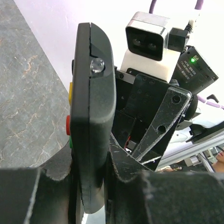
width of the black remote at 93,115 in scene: 1.3 cm
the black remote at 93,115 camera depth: 5.6 cm
